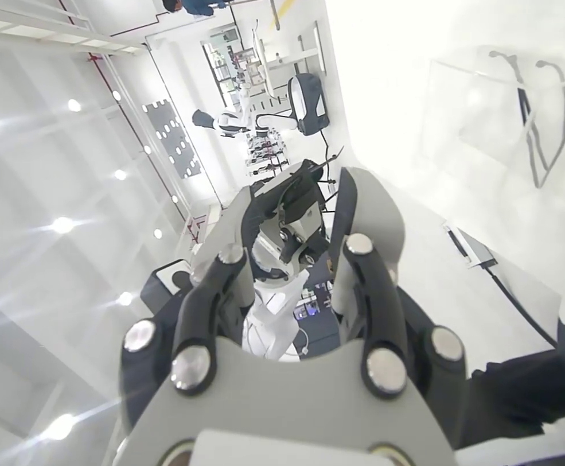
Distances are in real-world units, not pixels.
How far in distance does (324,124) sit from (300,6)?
4.082 feet

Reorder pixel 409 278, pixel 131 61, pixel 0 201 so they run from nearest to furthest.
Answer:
1. pixel 409 278
2. pixel 0 201
3. pixel 131 61

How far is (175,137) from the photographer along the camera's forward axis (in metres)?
6.23

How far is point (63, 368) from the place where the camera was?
4.14 metres

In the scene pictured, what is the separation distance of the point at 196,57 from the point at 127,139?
2.50 m

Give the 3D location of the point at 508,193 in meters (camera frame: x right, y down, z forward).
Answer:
(0.197, -0.036, 0.213)

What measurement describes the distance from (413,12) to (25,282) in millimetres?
5162

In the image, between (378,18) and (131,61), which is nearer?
(378,18)

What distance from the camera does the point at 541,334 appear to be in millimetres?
1095

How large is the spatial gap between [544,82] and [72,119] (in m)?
6.35

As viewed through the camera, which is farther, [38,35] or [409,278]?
[38,35]

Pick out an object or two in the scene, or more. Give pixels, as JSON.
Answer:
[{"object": "clear tray", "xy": [475, 105]}]

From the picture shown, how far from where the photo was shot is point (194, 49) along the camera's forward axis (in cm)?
525.8

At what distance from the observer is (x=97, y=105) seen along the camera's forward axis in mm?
5114

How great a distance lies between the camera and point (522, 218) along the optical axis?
21.1 cm

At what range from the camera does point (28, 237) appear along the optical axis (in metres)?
3.85

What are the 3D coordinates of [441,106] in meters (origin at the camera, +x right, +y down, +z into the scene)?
(0.168, -0.133, 0.242)

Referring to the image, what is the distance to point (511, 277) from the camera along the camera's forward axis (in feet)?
3.66
